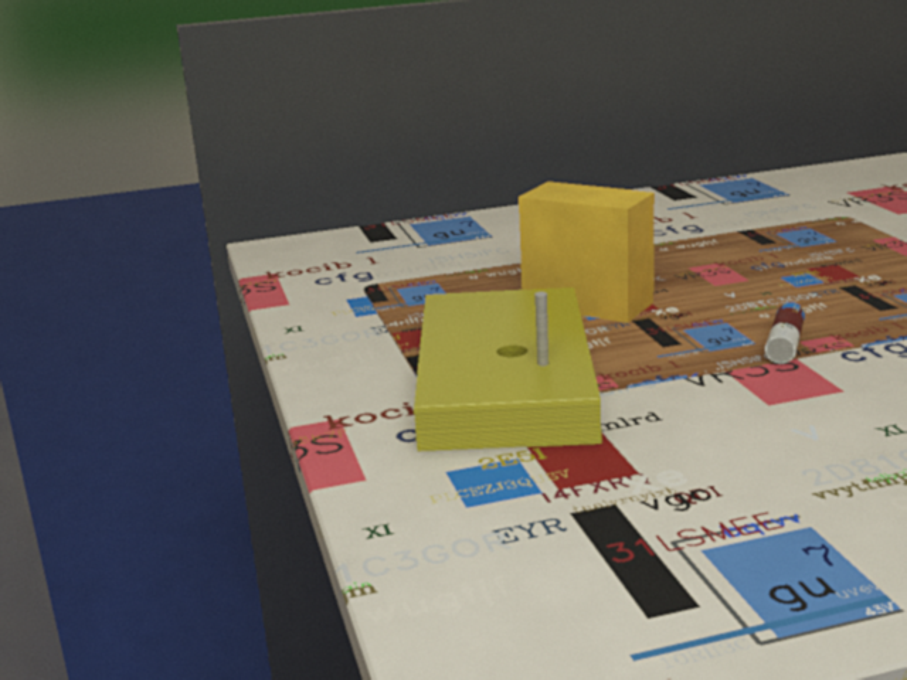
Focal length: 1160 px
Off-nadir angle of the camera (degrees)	68
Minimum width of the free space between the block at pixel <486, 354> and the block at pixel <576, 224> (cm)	2.0
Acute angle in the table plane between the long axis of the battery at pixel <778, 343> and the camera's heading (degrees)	22
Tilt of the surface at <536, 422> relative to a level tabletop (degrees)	90
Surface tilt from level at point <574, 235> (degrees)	90
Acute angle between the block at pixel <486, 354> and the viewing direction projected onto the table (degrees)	2
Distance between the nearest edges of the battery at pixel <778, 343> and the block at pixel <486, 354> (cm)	12.8
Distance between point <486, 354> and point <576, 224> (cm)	17.0
